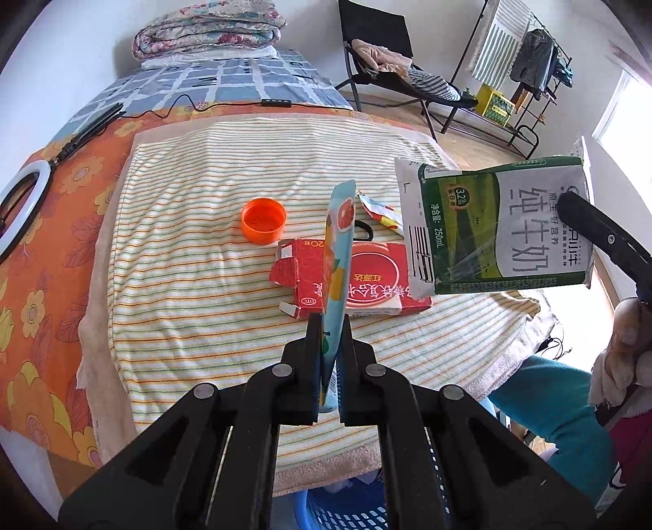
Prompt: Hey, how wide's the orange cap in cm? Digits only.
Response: 4.7

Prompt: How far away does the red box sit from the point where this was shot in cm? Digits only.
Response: 22.8

